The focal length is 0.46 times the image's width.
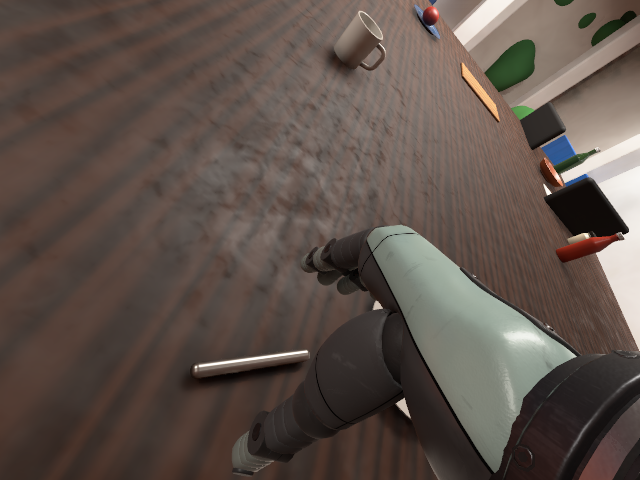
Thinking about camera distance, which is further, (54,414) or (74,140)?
(74,140)

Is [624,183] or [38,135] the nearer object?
[38,135]

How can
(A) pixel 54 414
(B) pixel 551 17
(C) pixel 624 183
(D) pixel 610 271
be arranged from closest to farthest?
(A) pixel 54 414
(D) pixel 610 271
(C) pixel 624 183
(B) pixel 551 17

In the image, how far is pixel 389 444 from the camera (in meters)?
0.376

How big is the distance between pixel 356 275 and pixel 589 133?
5.004 meters

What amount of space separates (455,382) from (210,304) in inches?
11.12

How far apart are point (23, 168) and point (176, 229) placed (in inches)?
5.08

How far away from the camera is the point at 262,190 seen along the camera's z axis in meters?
0.421

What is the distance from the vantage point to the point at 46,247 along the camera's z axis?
24.9cm

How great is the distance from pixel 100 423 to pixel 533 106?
549.8 centimetres

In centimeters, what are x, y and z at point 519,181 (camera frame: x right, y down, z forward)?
(97.0, -28.5, 148.9)

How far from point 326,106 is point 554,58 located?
5.455 m

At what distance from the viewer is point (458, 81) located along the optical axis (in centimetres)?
158.5

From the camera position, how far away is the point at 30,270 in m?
0.237

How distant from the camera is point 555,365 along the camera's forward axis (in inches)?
2.65

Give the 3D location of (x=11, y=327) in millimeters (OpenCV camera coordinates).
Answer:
(-219, 62, 218)

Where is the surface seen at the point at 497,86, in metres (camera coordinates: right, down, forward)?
(2.615, -2.262, 4.510)

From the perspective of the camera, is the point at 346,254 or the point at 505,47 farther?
the point at 505,47

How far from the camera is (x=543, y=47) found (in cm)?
427.2

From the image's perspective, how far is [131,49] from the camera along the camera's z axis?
1.257 feet

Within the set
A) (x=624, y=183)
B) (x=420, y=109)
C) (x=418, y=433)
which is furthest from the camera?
(x=624, y=183)

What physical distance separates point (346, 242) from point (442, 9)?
5.510 meters

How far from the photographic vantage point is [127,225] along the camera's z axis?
29.4 cm
